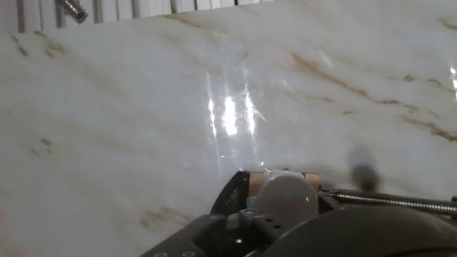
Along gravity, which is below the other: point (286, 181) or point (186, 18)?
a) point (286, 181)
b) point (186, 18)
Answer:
b
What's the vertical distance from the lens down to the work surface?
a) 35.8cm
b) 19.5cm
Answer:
a
